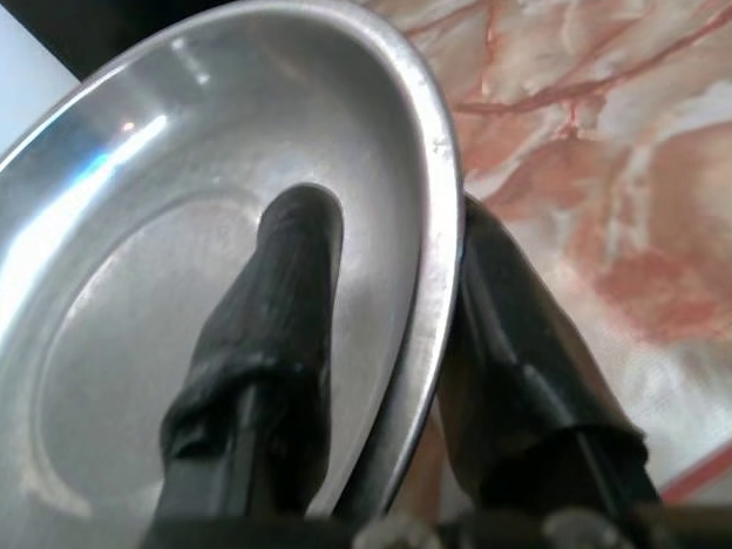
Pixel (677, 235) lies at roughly 5.9 inches from the camera.
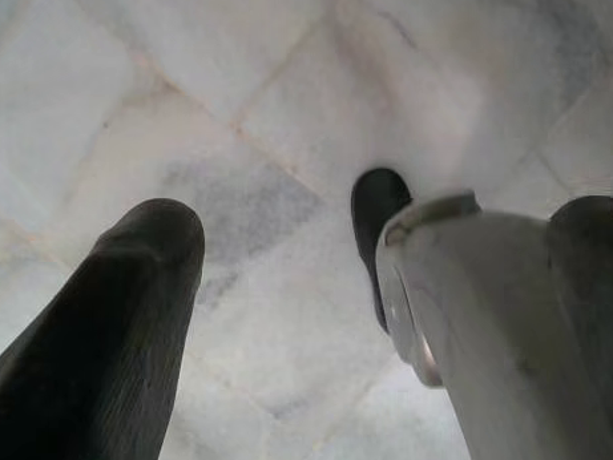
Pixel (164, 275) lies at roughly 3.2 inches from the camera.
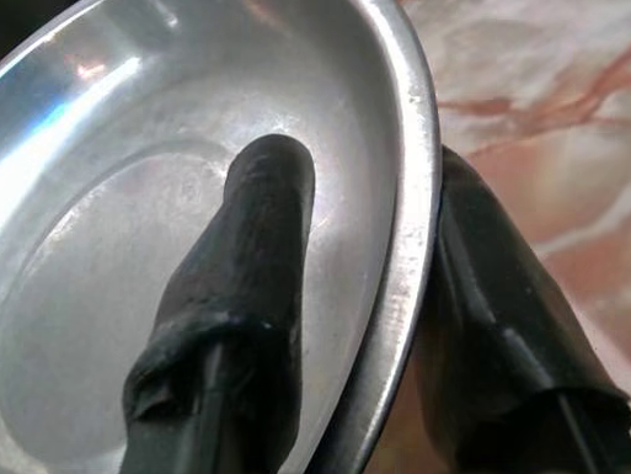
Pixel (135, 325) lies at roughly 5.4 inches from the camera.
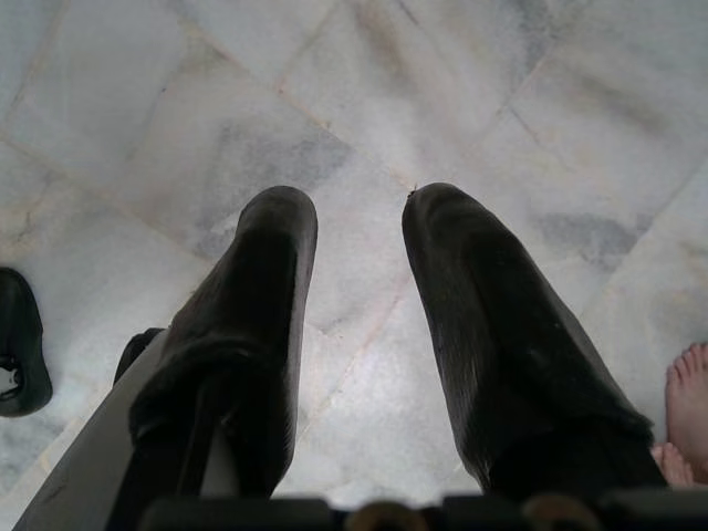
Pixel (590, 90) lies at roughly 27.5 inches from the camera.
